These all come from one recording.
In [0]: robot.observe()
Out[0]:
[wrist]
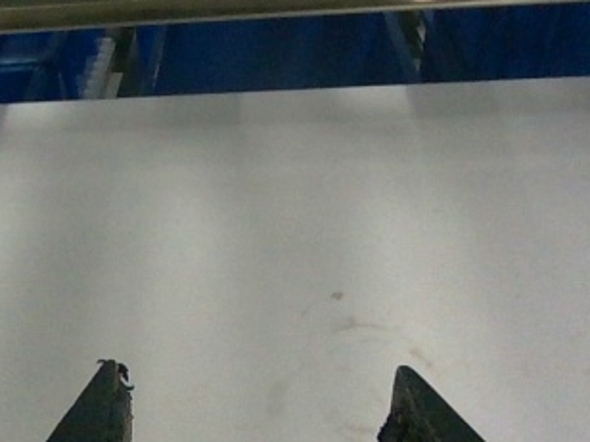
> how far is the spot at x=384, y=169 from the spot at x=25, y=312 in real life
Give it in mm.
A string stretched from the spot at x=25, y=312 to the spot at x=384, y=169 would measure 222mm.
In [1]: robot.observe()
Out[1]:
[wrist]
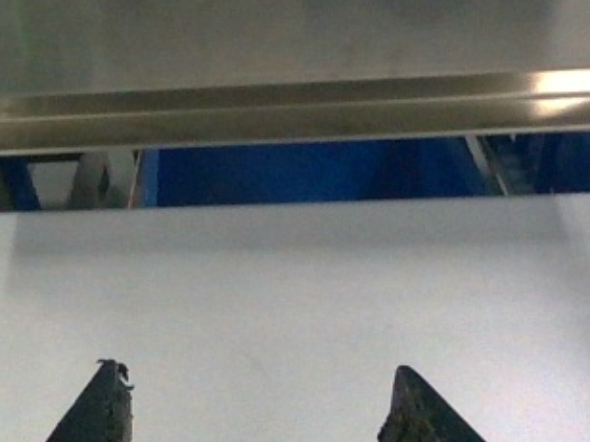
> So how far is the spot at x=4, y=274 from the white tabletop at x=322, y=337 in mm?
From the spot at x=4, y=274 to the white tabletop at x=322, y=337 it is 177mm.
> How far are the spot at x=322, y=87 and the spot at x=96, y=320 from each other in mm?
The distance separating the spot at x=322, y=87 and the spot at x=96, y=320 is roughly 165mm.
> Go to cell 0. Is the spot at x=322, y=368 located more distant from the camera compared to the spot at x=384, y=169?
no
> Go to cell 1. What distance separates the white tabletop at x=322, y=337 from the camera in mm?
The photo places the white tabletop at x=322, y=337 at a depth of 385mm.
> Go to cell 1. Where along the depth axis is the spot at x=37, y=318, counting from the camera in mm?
The spot at x=37, y=318 is at a depth of 389mm.
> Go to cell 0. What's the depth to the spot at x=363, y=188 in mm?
In camera coordinates, the spot at x=363, y=188 has a depth of 456mm.
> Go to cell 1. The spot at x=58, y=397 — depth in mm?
The spot at x=58, y=397 is at a depth of 359mm.
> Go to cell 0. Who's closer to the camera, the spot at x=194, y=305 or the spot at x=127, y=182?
Checking the spot at x=194, y=305 against the spot at x=127, y=182, the one with less depth is the spot at x=194, y=305.
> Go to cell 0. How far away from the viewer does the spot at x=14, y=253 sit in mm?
The spot at x=14, y=253 sits 418mm from the camera.
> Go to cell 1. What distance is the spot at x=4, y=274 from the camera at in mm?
Looking through the camera, the spot at x=4, y=274 is about 408mm away.
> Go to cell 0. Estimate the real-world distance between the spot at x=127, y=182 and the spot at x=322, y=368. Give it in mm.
The distance separating the spot at x=127, y=182 and the spot at x=322, y=368 is roughly 172mm.
